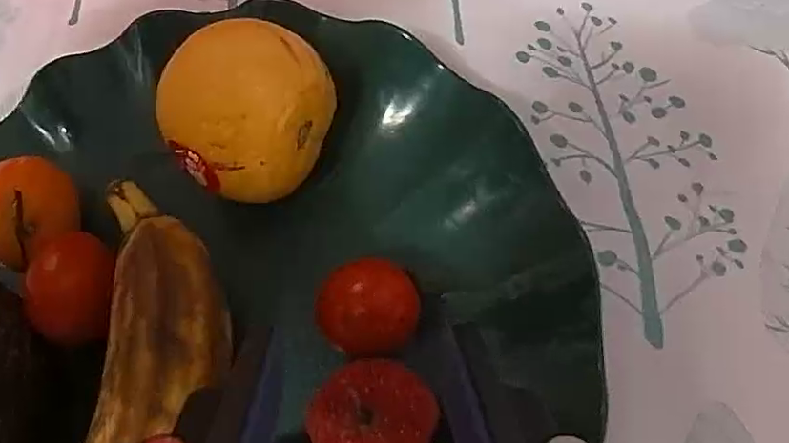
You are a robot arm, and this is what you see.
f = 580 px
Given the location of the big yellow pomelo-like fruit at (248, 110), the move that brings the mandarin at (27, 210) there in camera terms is 7.6 centimetres to the right, 2.8 centimetres up and 1.0 centimetres back.
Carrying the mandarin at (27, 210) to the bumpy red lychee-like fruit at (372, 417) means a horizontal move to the right in the frame.
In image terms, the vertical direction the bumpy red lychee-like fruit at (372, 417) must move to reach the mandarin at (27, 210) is up.
